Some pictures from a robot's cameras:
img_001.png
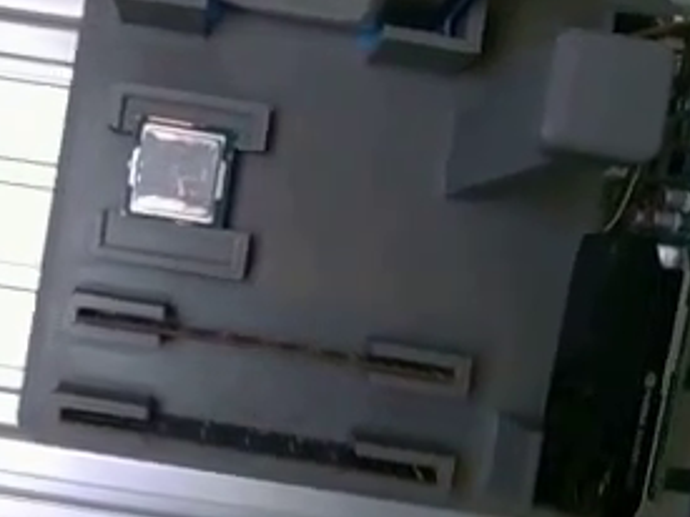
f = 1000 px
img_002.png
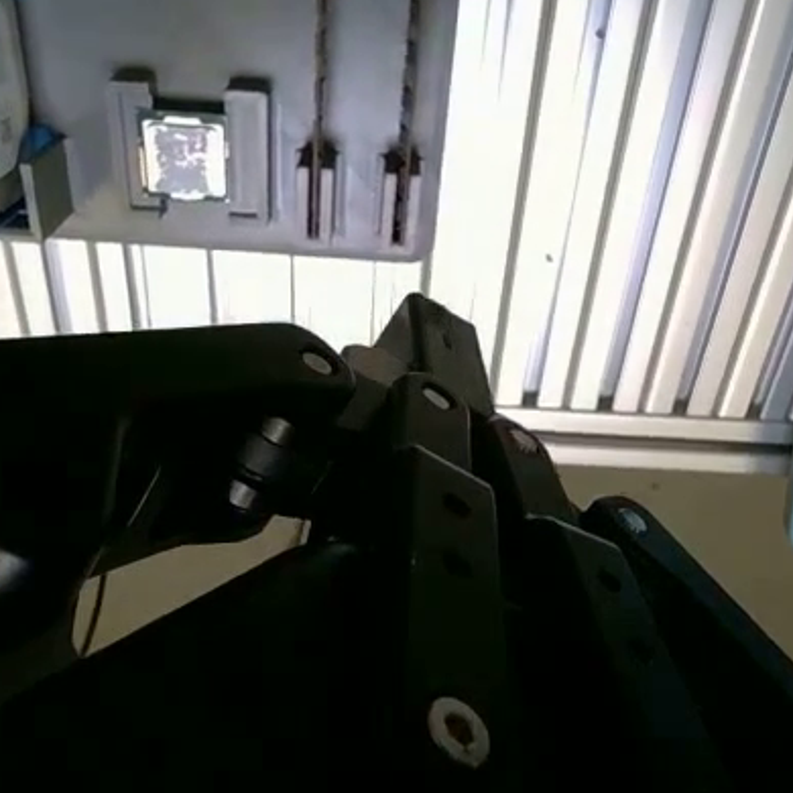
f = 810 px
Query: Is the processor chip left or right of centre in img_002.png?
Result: left
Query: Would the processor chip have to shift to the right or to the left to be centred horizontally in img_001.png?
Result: right
